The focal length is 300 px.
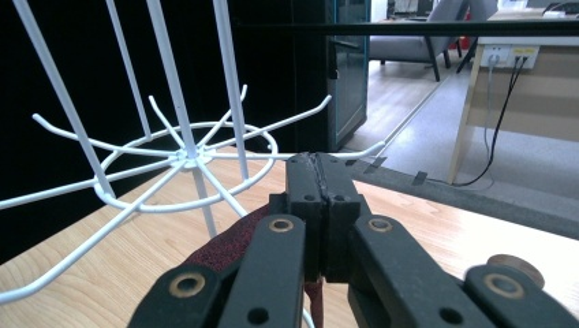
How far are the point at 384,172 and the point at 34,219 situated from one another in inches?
58.30

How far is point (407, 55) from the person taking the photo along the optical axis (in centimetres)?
275.0

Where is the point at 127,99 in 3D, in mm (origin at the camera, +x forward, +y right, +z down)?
(942, -514, -206)

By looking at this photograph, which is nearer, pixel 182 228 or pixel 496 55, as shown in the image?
pixel 182 228

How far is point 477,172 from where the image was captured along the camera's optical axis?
1544mm

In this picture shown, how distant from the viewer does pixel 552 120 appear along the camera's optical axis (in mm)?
1132

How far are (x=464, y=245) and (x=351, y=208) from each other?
1.118 ft

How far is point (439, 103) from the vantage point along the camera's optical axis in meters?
2.38

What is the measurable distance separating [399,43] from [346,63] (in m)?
1.40

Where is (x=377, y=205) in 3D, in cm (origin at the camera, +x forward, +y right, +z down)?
(42.4, 12.6, 6.0)

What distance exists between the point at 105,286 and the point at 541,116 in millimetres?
1476

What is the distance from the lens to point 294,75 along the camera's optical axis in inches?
53.57

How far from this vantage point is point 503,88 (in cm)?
116.0

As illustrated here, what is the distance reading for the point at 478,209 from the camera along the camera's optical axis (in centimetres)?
131.9

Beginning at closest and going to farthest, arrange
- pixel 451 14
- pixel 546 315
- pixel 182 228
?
pixel 546 315
pixel 182 228
pixel 451 14

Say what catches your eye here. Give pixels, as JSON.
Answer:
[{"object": "red cloth", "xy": [228, 248]}]

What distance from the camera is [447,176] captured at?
60.36 inches

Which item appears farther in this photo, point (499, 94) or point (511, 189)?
point (511, 189)
